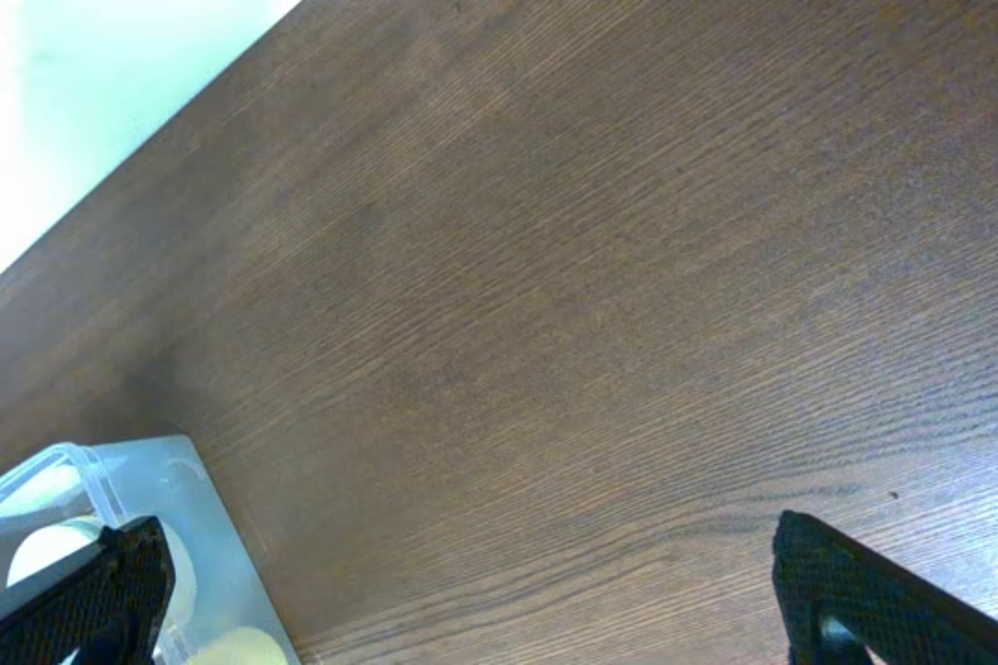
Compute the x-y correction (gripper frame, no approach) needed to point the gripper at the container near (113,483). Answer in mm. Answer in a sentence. You'd move 212 mm to the left and 165 mm down.
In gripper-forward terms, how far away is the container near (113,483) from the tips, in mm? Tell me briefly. 218 mm along the approach axis.
